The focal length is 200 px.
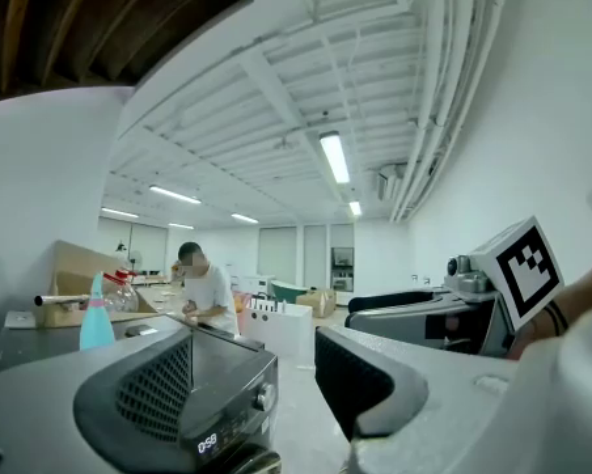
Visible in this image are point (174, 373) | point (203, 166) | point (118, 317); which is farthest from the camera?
point (203, 166)

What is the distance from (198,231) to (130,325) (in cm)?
647.7

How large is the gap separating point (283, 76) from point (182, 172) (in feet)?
9.297

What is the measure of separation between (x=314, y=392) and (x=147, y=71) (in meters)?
3.689

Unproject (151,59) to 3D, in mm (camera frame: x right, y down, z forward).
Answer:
(-1096, -1464, 949)

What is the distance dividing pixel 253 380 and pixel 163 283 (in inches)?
263.29

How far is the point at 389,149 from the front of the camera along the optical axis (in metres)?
2.655

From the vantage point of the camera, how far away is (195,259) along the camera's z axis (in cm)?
130.1

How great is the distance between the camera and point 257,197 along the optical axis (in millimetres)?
4804

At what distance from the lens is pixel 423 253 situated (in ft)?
12.886

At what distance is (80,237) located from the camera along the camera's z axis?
3.112ft

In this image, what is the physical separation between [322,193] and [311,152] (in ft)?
6.975

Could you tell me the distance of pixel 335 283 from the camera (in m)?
5.761

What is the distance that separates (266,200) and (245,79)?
12.204 feet

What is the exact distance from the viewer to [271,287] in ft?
19.379

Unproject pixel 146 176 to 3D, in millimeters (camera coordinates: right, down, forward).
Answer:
(-3183, -1328, 3307)

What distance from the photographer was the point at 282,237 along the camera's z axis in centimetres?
598.5

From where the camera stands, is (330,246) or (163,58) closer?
(163,58)

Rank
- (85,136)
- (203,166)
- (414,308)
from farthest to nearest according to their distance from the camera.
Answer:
(203,166)
(85,136)
(414,308)

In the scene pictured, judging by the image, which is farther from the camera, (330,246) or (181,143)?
(330,246)

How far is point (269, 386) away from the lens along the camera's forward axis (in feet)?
1.295

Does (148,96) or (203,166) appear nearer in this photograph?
(148,96)

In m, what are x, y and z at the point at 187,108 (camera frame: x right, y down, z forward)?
(-1.151, -1.459, 1.701)
